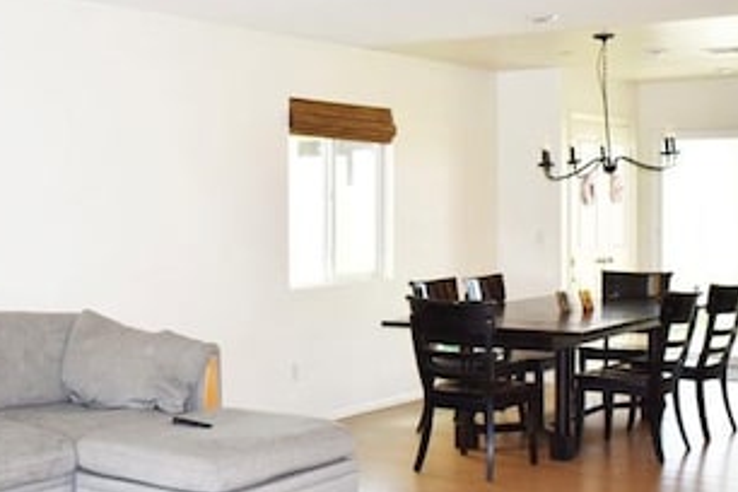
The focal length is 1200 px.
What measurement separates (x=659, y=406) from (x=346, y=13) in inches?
114

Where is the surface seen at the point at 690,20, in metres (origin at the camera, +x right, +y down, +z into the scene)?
(1.86, -1.31, 7.13)

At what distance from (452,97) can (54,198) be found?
4.22m

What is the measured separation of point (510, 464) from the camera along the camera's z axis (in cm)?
678

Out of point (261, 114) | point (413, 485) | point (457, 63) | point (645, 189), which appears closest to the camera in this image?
point (413, 485)

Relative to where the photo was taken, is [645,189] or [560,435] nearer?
[560,435]

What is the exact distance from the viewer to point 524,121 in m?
9.99

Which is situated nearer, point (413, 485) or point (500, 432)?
point (413, 485)

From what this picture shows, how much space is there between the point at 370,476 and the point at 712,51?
4.57 meters

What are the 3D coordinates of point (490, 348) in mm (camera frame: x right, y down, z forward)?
(635, 539, 6350)

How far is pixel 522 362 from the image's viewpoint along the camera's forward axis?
725 centimetres

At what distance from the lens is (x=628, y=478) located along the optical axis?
254 inches

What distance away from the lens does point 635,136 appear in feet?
37.8

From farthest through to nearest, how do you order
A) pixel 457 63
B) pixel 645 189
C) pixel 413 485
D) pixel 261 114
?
pixel 645 189 → pixel 457 63 → pixel 261 114 → pixel 413 485

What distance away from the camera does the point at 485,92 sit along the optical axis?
9946 mm

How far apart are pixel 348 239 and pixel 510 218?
6.86ft

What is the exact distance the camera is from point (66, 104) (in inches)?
238

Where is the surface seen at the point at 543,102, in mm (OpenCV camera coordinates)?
(1416, -1169, 9911)

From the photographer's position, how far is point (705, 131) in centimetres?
1115

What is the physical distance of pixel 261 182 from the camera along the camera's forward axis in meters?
7.42

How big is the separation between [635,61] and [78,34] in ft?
16.7

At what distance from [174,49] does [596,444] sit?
11.4ft

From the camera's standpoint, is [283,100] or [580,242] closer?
[283,100]
